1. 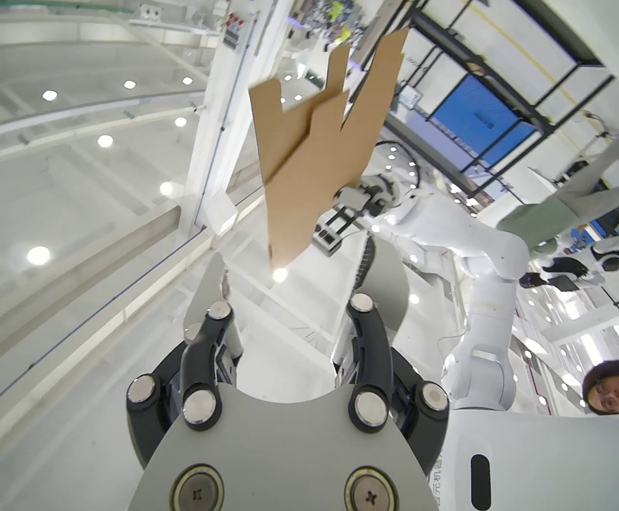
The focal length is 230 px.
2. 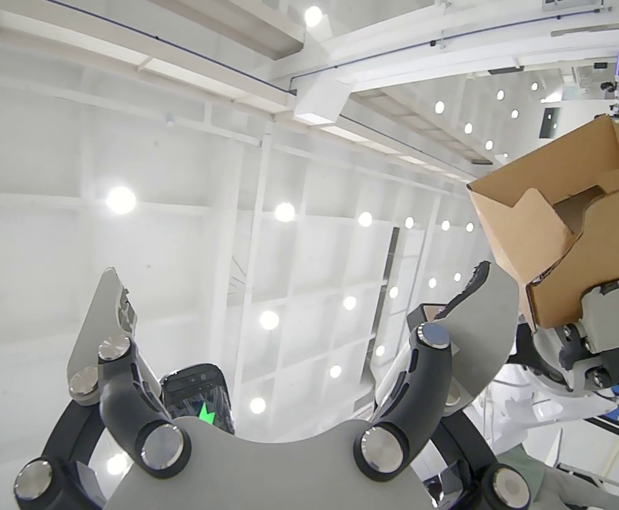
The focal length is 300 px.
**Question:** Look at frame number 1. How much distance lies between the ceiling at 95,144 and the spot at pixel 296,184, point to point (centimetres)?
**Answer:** 491.0 cm

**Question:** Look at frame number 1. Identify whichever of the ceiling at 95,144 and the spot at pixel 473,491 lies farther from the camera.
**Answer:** the ceiling at 95,144

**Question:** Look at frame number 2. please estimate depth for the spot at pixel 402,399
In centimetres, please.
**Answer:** 7.2 cm

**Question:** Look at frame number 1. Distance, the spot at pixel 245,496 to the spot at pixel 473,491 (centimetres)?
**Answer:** 42.5 cm

